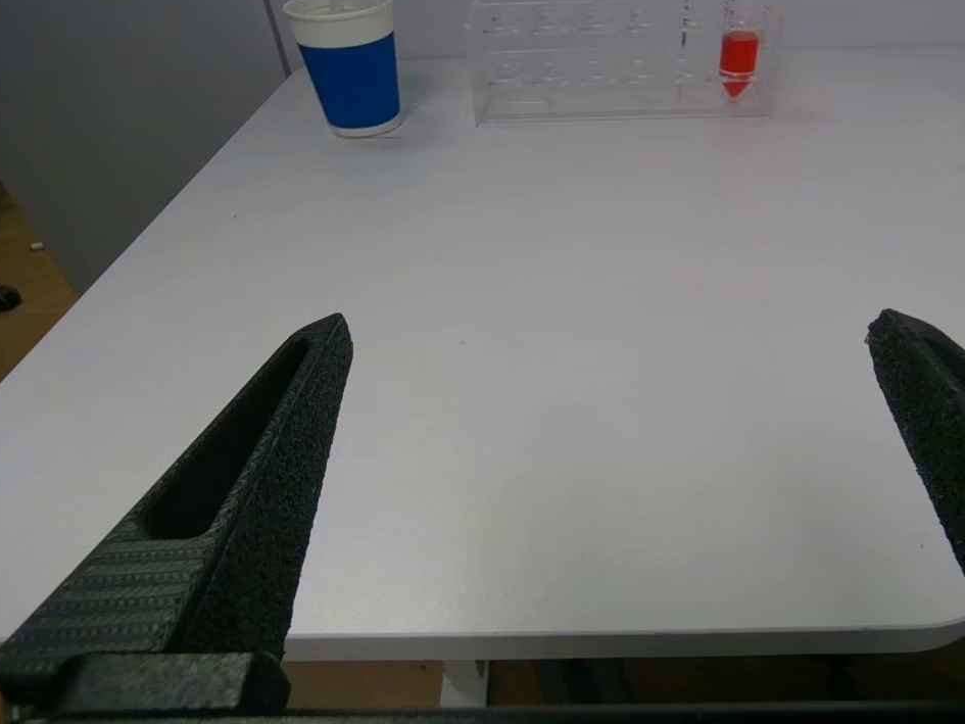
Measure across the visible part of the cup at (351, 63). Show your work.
Real size ~ 6.5 cm
Edges: (308, 66), (395, 60)
Apparent size = sqrt((395 - 308)**2 + (66 - 60)**2) = 87 px
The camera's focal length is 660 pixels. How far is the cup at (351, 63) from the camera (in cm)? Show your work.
Distance from the camera = focal length * real size / apparent size = 660 * 6.5 / 87 = 49.3 cm
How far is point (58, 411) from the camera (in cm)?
30.5
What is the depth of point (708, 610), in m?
0.223
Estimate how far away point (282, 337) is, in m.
0.339
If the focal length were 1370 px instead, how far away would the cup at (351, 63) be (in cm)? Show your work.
Distance from the camera = focal length * real size / apparent size = 1370 * 6.5 / 87 = 102.4 cm
